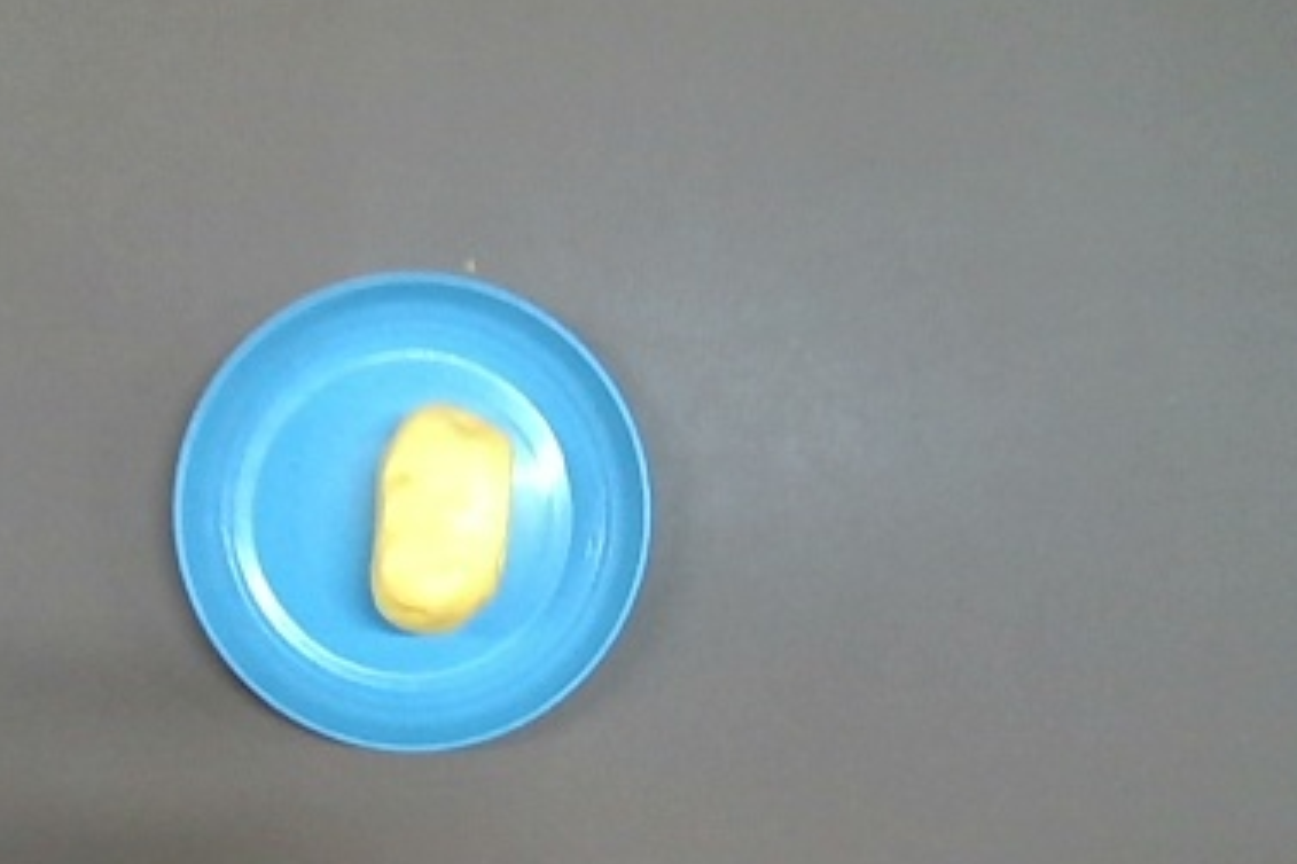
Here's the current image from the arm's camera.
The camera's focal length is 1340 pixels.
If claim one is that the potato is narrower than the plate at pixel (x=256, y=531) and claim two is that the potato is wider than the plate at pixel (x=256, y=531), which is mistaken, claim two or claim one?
Claim two.
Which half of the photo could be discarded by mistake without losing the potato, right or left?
Right.
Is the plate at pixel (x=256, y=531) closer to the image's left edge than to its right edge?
Yes.
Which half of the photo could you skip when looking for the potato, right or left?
Right.
